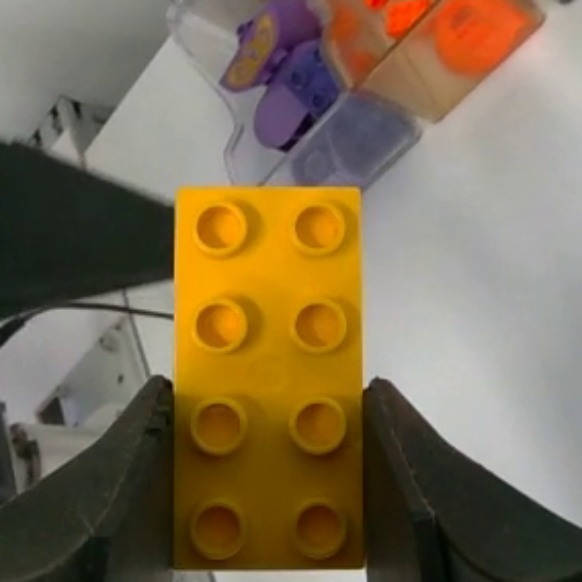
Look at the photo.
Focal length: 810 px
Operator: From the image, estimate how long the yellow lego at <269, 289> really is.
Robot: approximately 6.2cm
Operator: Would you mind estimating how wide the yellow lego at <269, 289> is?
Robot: approximately 3.1cm
